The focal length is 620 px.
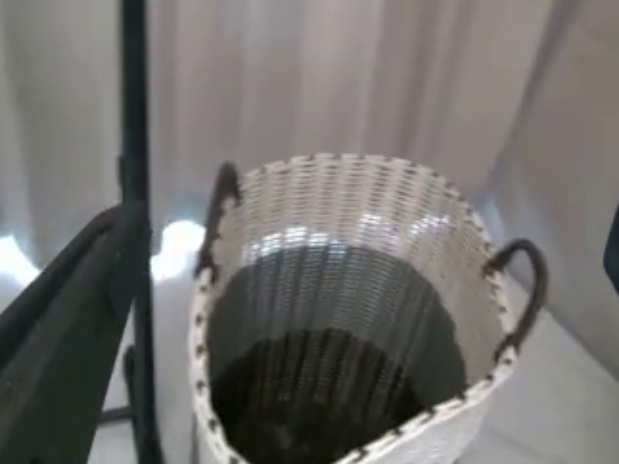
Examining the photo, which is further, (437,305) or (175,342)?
(175,342)

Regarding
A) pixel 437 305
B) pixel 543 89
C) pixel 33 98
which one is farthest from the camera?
pixel 543 89

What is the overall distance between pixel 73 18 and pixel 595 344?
122.9 centimetres

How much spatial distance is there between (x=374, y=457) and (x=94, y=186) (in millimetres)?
942

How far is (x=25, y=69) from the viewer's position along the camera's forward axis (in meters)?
1.085

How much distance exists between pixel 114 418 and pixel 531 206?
1.044m

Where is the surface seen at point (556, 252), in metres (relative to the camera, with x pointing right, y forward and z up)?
(0.579, 1.424, -0.047)

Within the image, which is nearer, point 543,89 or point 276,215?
point 276,215

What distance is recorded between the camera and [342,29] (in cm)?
124.6

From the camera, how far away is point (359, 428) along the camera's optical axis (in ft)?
3.352

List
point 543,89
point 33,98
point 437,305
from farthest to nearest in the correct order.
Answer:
point 543,89
point 33,98
point 437,305

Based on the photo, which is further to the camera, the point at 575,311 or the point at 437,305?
the point at 575,311

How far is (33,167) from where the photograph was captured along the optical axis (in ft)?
3.891

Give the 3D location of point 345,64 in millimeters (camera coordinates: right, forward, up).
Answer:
(78, 1293, 350)

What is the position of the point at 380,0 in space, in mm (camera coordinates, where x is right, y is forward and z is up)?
(144, 1237, 464)

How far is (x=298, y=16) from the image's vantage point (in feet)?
3.938

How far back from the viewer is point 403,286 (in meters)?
0.937

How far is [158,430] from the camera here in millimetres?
982

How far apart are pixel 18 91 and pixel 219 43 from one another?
1.205 feet

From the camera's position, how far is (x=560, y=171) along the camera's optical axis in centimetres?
140.2

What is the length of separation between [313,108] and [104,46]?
1.434ft

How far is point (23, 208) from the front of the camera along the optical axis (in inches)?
48.10

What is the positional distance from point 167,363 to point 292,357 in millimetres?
268
